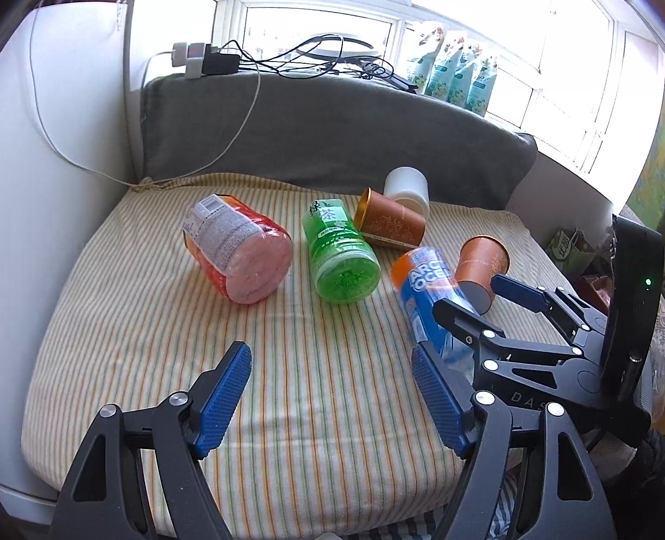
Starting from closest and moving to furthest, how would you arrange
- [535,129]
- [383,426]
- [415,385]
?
[383,426] < [415,385] < [535,129]

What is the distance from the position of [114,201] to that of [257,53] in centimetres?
95.2

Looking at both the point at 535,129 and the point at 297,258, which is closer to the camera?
the point at 297,258

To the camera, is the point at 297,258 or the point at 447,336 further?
the point at 297,258

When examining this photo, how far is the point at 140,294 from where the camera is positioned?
235mm

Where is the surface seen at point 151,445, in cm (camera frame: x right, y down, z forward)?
(-5.8, 5.6, 5.6)

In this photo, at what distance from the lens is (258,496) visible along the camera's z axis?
13.2 centimetres

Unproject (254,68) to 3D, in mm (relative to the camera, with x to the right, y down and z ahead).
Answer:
(-139, -360, 361)

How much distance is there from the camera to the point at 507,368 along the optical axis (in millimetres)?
99

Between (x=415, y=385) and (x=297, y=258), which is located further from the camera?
(x=297, y=258)

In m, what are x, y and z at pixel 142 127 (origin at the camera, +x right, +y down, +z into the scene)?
(-0.351, -0.266, 0.349)

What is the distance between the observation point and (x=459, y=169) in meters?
0.489

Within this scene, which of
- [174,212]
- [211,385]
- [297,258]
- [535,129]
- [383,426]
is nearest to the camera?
[211,385]

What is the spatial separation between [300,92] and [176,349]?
408 millimetres

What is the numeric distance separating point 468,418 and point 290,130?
45.8cm

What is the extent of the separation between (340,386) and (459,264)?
0.658 feet

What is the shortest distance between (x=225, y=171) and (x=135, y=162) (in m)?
0.221

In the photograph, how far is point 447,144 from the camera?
452 mm

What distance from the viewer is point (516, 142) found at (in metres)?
0.443

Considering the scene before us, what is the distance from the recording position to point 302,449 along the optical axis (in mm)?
164

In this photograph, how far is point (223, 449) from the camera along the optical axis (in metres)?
0.152

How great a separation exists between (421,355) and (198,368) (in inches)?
7.23

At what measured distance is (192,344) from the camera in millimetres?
210
